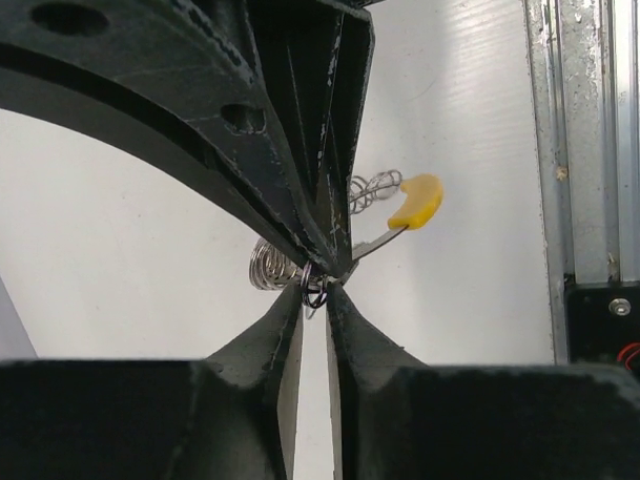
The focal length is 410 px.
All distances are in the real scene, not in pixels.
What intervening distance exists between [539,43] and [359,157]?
14.9cm

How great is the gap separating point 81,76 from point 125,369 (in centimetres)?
5.4

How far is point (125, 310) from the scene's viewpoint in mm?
519

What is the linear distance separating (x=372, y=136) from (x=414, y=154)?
0.123 feet

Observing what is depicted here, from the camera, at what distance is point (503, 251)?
332mm

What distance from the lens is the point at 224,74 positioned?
0.205 ft

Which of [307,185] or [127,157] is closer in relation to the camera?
[307,185]

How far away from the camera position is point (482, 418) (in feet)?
0.10

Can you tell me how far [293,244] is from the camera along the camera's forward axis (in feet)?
0.40

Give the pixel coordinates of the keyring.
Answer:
[419,201]

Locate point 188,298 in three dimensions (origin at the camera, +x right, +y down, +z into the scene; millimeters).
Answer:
(-151, 68, 473)

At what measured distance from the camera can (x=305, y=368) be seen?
44.8 cm

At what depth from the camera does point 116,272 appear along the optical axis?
50.2 centimetres

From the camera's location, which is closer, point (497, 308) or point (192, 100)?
point (192, 100)

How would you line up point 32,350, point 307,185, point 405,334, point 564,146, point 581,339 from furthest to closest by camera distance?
1. point 32,350
2. point 405,334
3. point 581,339
4. point 564,146
5. point 307,185

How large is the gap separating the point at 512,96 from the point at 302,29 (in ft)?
0.80

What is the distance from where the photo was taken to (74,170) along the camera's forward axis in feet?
1.54

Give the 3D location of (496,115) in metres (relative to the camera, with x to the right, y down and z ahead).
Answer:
(0.129, -0.092, 0.301)
